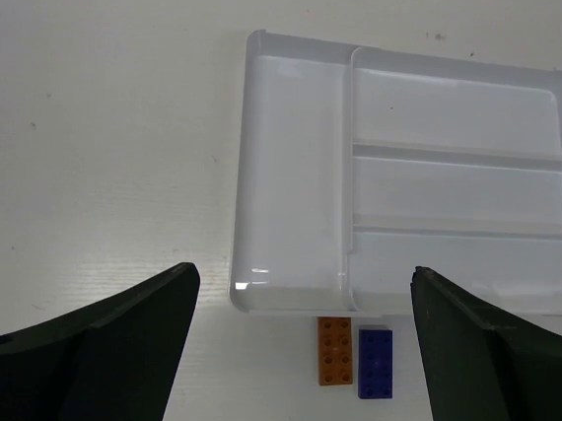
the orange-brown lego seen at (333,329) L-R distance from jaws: right: 2 cm
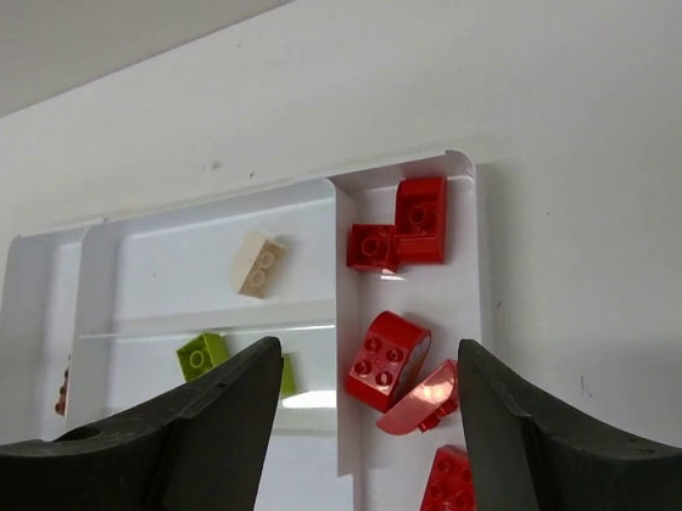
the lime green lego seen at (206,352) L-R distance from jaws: left: 14 cm
